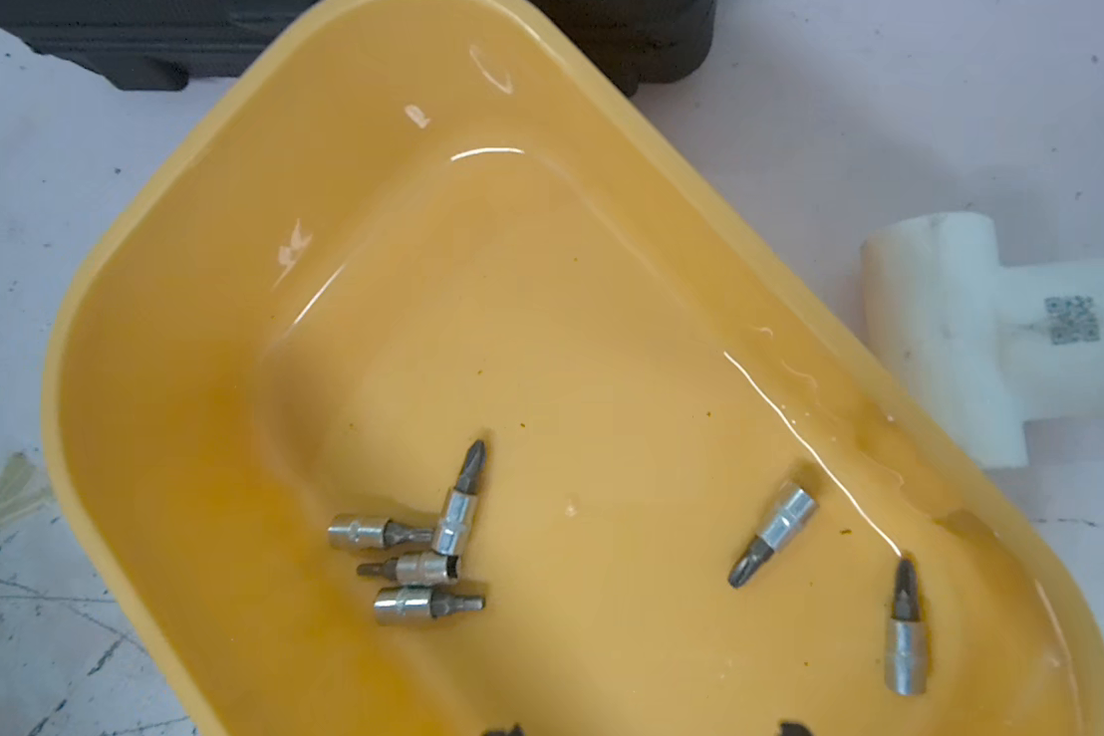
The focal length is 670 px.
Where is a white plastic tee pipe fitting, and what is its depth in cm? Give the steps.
Location: (1006, 348)
Opposite edges: (944, 213), (1060, 416)
Size in the image = sqrt((1060 - 944)^2 + (416 - 213)^2) = 234 px
True size ≈ 5.5 cm
Depth = focal length * true size / size in the image = 670 * 5.5 / 234 = 15.7 cm
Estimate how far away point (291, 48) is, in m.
0.163
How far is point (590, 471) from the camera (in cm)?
20.8
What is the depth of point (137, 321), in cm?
18.2
